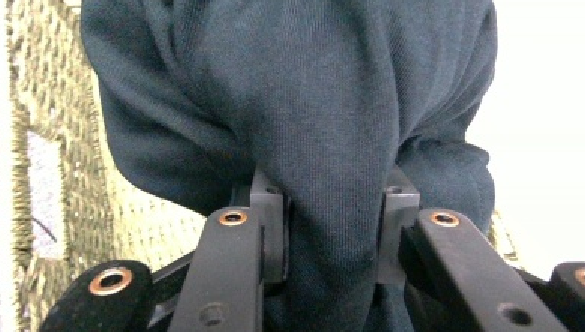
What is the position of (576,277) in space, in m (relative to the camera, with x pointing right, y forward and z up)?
(0.055, 0.062, -0.022)

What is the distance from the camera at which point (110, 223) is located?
276 mm

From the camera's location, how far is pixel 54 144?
228 mm

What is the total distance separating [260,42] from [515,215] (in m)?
0.293

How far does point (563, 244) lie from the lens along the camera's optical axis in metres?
0.260

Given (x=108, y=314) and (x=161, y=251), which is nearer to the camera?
(x=108, y=314)

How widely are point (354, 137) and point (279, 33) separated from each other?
3.2 cm

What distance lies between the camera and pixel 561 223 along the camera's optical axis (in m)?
0.267

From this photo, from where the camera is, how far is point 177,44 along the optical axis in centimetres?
9.1

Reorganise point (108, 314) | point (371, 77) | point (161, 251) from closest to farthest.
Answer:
point (108, 314)
point (371, 77)
point (161, 251)

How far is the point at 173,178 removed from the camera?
120 mm

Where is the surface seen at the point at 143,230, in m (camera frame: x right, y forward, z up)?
(-0.126, 0.277, -0.055)

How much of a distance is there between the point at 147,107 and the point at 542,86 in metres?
0.401

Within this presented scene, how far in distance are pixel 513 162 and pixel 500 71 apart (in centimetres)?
11.3

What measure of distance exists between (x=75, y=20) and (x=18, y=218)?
0.710ft

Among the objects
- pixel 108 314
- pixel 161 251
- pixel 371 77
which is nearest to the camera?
pixel 108 314

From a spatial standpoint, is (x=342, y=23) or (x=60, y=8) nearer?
(x=342, y=23)

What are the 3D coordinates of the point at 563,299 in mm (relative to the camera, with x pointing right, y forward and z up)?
(51, 60, -25)

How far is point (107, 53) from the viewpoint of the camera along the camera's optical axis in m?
0.096

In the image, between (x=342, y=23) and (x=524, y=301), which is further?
(x=342, y=23)

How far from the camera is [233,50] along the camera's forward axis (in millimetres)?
85

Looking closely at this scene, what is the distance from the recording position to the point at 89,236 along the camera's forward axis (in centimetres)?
24.1

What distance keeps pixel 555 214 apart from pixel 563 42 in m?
0.222
